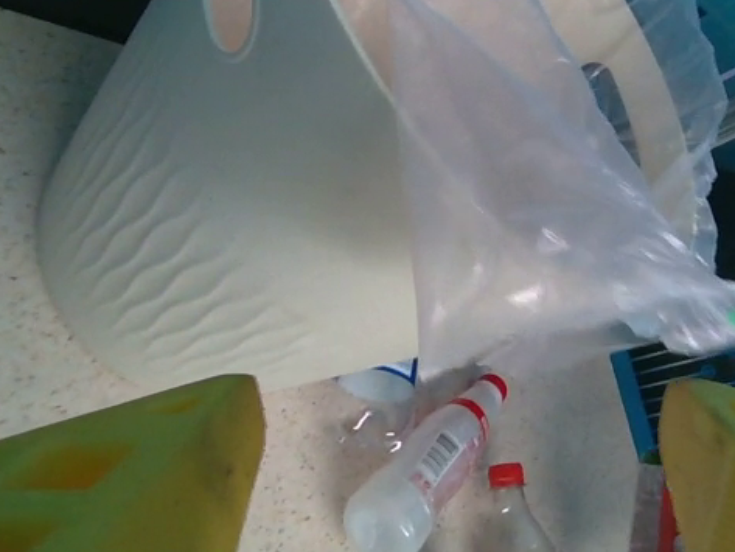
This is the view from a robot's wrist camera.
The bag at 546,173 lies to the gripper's right.
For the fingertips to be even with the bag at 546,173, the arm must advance 2.9 in.
